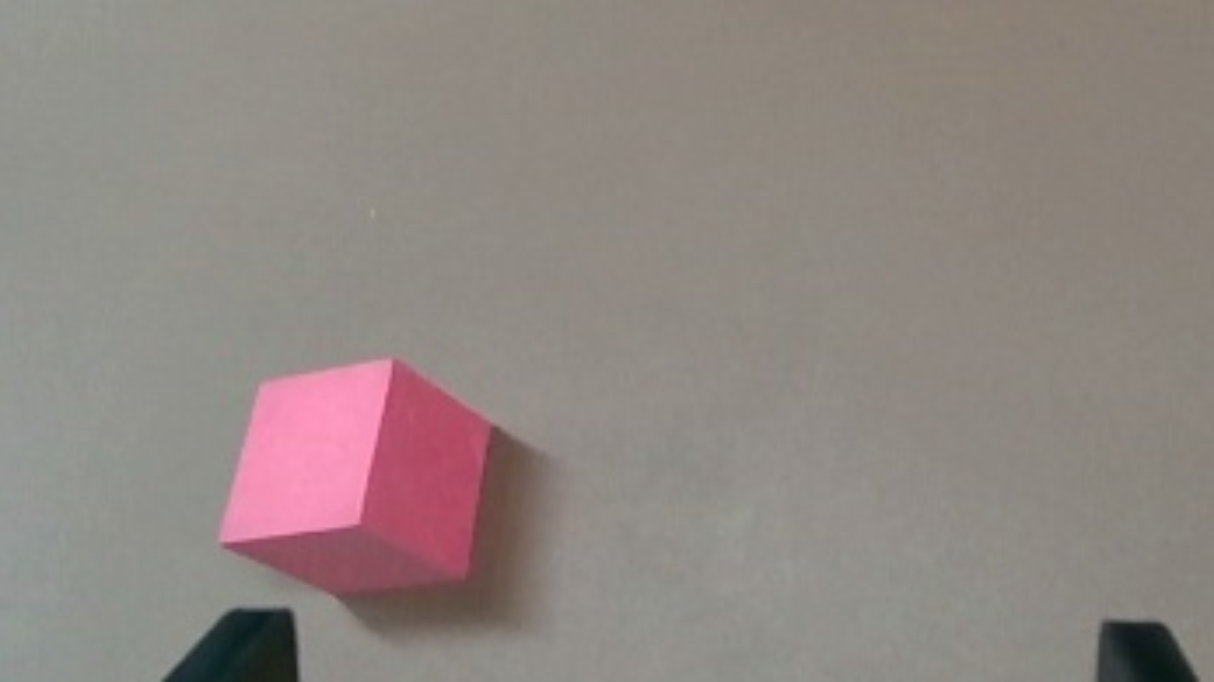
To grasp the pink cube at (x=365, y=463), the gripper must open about 7.9 cm.
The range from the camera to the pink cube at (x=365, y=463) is 43.3 cm.
